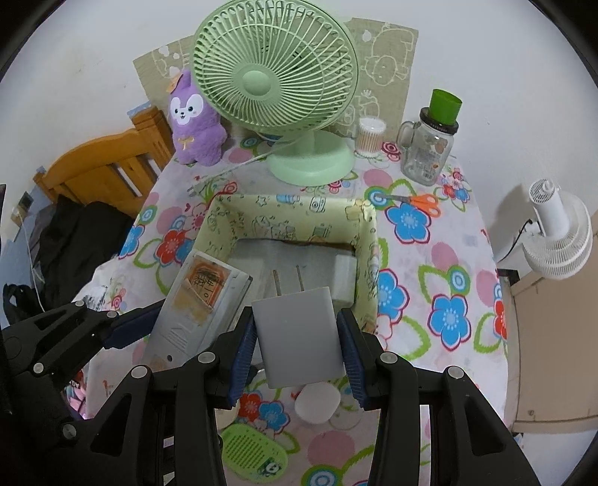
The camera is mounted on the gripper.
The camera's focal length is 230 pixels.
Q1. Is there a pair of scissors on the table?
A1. Yes, a pair of scissors with orange handles is lying on the table.

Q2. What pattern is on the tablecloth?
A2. Colourful flowers and circles on white

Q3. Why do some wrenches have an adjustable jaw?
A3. An adjustable jaw lets one wrench fit nuts and bolts of different sizes.

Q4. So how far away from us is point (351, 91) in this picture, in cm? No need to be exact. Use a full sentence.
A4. As far as I can tell, point (351, 91) is 21cm from the camera.

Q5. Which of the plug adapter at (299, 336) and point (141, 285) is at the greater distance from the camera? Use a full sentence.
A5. Of the plug adapter at (299, 336) and point (141, 285), the one sitting further away is point (141, 285).

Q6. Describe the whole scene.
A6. A black gripper holds a white plug adapter over an open box on a table with a bright patterned cloth. A green fan, a purple soft toy and a glass jar with a green lid stand toward the back of the table. A wooden chair is on the left, and a small white fan is on the right.

